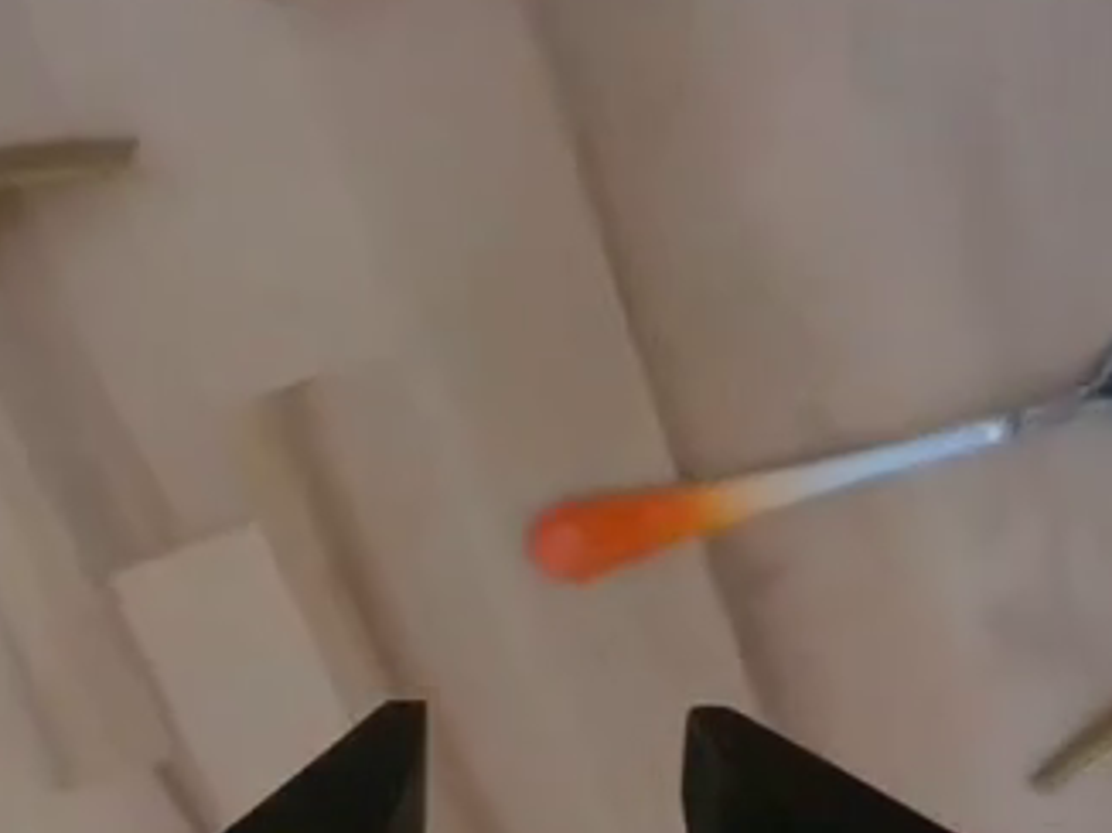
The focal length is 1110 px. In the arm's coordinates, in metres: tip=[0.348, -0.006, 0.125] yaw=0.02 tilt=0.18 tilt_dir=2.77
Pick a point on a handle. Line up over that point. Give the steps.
Handle: pixel (598, 530)
Where the gripper would land: (626, 487)
Gap right in the image ≈ -0.005 m
Gap up in the image ≈ -0.009 m
Image right, in the arm's axes = (cos(yaw), sin(yaw)) = (cos(0.02), sin(0.02)) = (1.000, 0.020)
Image up, in the arm's axes = (-sin(yaw), cos(yaw)) = (-0.020, 1.000)
Move = gap right · image right + gap up · image up = -0.005 · (1.000, 0.020) + (-0.009) · (-0.020, 1.000) = (-0.005, -0.009) m
Goal = tip + move = (0.348, -0.006) + (-0.005, -0.009) = (0.343, -0.015) m
Distance to move = √((-0.005)² + (-0.009)²) = 0.010 m
Lined up already (within 0.02 m)? 0.010 < 0.02, so yes
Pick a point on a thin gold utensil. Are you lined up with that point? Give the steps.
Thin gold utensil: pixel (39, 165)
Where the gripper would land: (626, 487)
Gap right in the image ≈ -0.122 m
Gap up in the image ≈ 0.067 m
Image right, in the arm's axes = (cos(yaw), sin(yaw)) = (cos(0.02), sin(0.02)) = (1.000, 0.020)
Image up, in the arm's axes = (-sin(yaw), cos(yaw)) = (-0.020, 1.000)
Move = gap right · image right + gap up · image up = -0.122 · (1.000, 0.020) + 0.067 · (-0.020, 1.000) = (-0.123, 0.065) m
Goal = tip + move = (0.348, -0.006) + (-0.123, 0.065) = (0.225, 0.059) m
Distance to move = √((-0.123)² + 0.065²) = 0.139 m
Lined up (within 0.02 m)? 0.139 ≥ 0.02, so no
